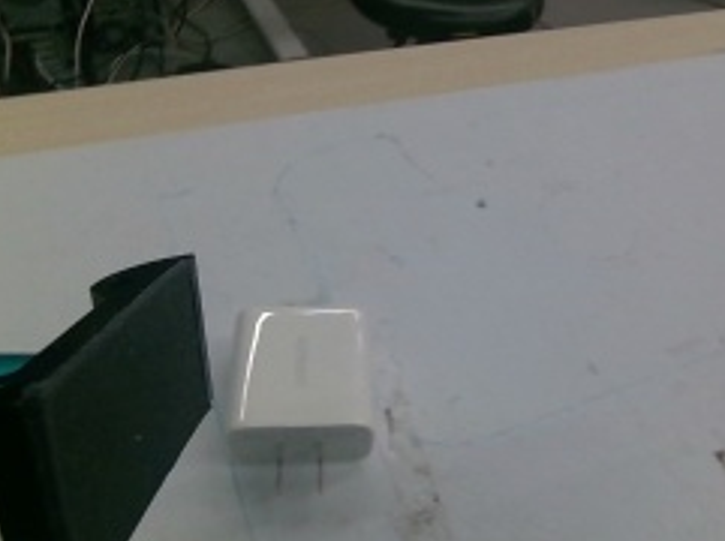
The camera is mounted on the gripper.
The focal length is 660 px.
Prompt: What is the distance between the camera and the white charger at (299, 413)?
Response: 8.1 in

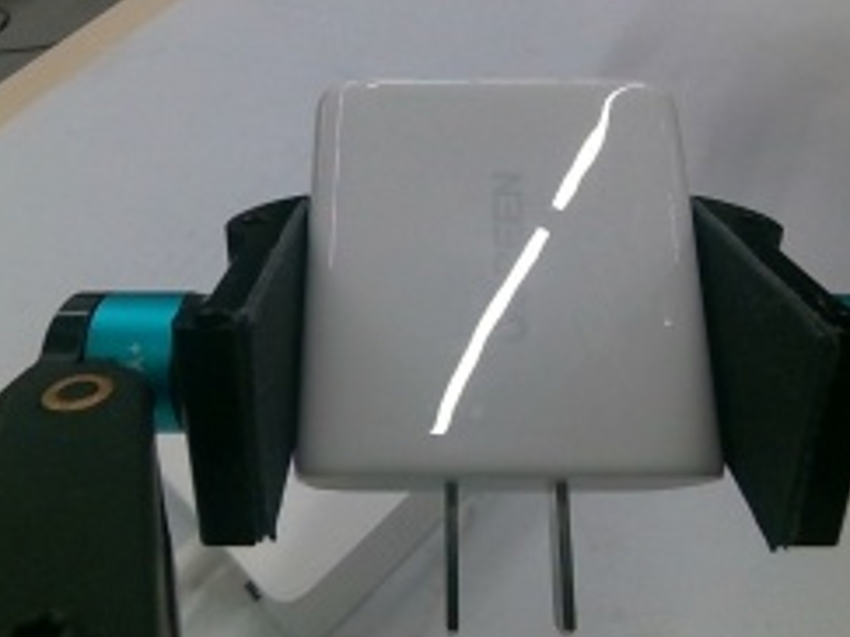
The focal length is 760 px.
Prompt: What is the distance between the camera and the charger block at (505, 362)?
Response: 3.5 in

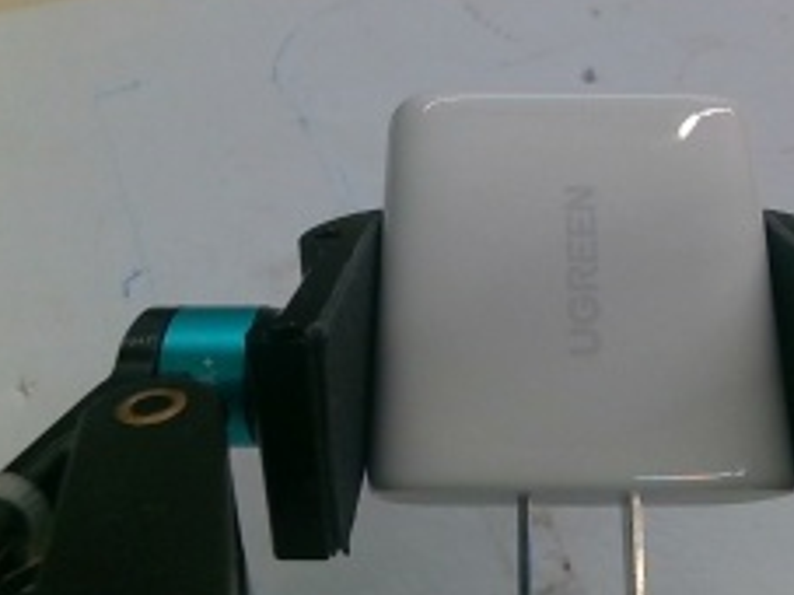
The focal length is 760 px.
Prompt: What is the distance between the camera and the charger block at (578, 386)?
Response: 3.5 in

